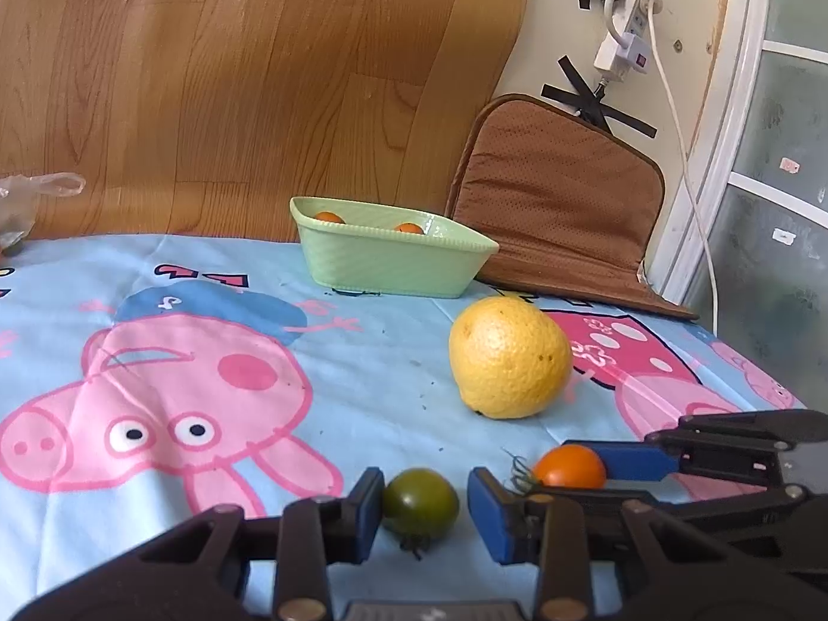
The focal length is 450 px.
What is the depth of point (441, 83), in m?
0.437
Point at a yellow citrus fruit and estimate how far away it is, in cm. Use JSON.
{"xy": [509, 356], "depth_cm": 20.4}
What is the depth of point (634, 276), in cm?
67.2
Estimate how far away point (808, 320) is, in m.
0.484
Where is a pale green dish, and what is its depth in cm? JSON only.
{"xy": [360, 255], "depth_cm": 32.6}
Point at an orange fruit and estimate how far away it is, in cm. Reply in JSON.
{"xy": [569, 464], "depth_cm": 17.8}
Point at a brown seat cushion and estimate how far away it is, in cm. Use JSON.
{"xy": [569, 200], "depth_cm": 57.5}
